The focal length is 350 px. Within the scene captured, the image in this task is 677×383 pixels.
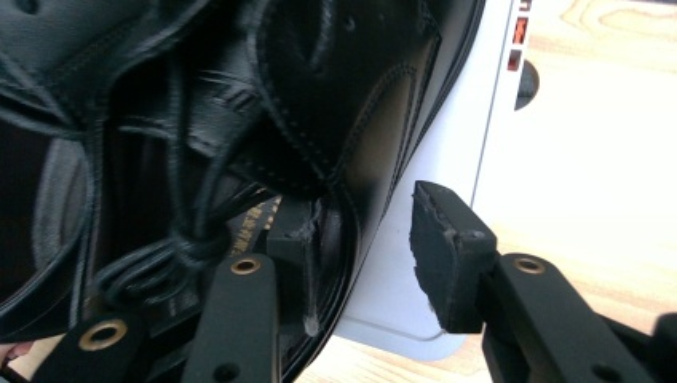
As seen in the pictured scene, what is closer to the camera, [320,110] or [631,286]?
[320,110]

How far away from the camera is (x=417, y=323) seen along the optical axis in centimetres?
16.8

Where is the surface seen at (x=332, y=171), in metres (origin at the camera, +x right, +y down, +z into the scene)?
(-0.001, -0.006, 0.104)

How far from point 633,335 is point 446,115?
121mm

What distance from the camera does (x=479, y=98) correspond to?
160mm

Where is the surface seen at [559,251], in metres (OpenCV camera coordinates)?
(0.191, 0.052, 0.297)

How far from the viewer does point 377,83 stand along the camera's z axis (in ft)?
0.371

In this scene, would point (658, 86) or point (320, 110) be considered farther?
point (658, 86)

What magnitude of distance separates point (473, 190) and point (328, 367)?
284 mm

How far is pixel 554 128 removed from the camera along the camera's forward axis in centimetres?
29.5

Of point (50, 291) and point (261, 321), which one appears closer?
point (261, 321)

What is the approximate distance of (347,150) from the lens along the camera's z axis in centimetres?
10.7

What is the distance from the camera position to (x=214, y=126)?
95 millimetres

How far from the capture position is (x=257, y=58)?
0.086 m

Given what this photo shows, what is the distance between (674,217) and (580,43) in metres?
0.158

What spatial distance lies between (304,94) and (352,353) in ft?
1.069

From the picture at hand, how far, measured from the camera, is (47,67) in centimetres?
10.2

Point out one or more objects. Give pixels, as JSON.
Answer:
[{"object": "laces", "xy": [192, 232]}]
